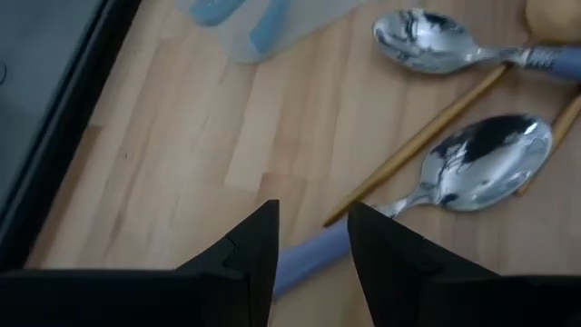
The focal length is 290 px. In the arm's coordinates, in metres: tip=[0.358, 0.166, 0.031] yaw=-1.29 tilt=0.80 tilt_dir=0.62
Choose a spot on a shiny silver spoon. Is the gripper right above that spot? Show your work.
Shiny silver spoon: pixel (480, 168)
Spot straight below the gripper: (336, 232)
Error right in the picture ~ 0.064 m
Error up in the picture ~ 0.022 m
Picture right, in the arm's axes = (cos(yaw), sin(yaw)) = (cos(-1.29), sin(-1.29)) = (0.277, -0.961)
Picture up, in the arm's axes = (-sin(yaw), cos(yaw)) = (0.961, 0.277)
Move = error right * picture right + error up * picture up = 0.064 * (0.277, -0.961) + 0.022 * (0.961, 0.277) = (0.039, -0.055) m
New position = tip + move = (0.358, 0.166) + (0.039, -0.055) = (0.397, 0.111) m
Distance to move = sqrt(0.039**2 + (-0.055)**2) = 0.067 m
Lined up (within 0.02 m)? 0.067 >= 0.02, so no
